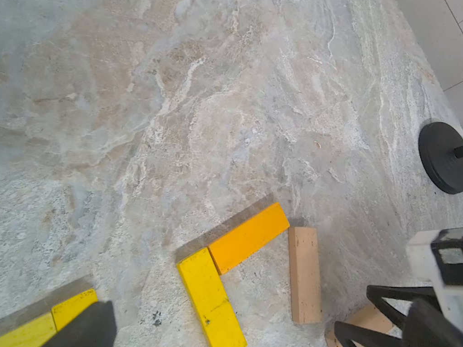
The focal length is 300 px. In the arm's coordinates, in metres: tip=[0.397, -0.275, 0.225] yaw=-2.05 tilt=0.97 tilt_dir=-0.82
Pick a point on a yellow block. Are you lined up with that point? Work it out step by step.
Yellow block: pixel (203, 284)
Where the gripper would land if lowered straight down: (154, 292)
Offset right in the image ≈ 0.039 m
Offset up in the image ≈ 0.006 m
Image right, in the arm's axes = (cos(yaw), sin(yaw)) = (cos(-2.05), sin(-2.05)) = (-0.461, -0.887)
Image up, in the arm's axes = (-sin(yaw), cos(yaw)) = (0.887, -0.461)
Move = offset right × image right + offset up × image up = 0.039 × (-0.461, -0.887) + 0.006 × (0.887, -0.461) = (-0.013, -0.037) m
New position = tip + move = (0.397, -0.275) + (-0.013, -0.037) = (0.384, -0.312) m
Distance to move = √((-0.013)² + (-0.037)²) = 0.039 m
Lined up (within 0.02 m)? 0.039 ≥ 0.02, so no
